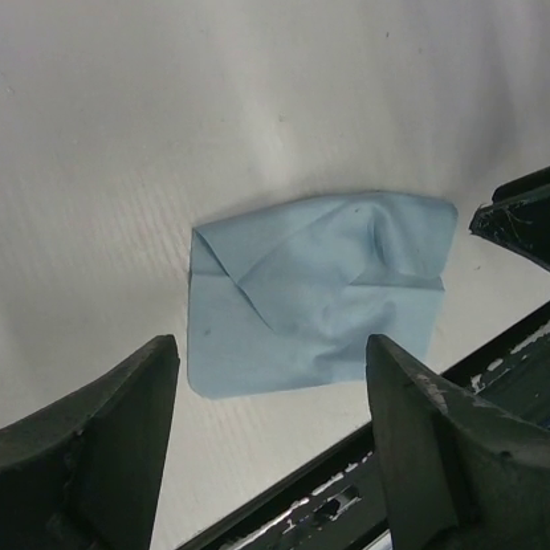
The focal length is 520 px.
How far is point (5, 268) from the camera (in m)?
0.172
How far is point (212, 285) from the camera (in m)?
0.209
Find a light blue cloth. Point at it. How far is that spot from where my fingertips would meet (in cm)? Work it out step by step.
Where the fingertips would meet: at (268, 346), depth ≈ 14.9 cm
Light blue cloth: at (293, 281), depth ≈ 22.6 cm
Ahead = object depth − fingertip depth = 22.6 − 14.9 = 7.7 cm
Right of the fingertips ≈ 1.0 cm
Down from the fingertips ≈ -1.8 cm
Straight-line distance = √(ahead² + right² + down²) = √(7.7² + 1.0² + (-1.8)²) = 8.0 cm
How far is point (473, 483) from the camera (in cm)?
6.8
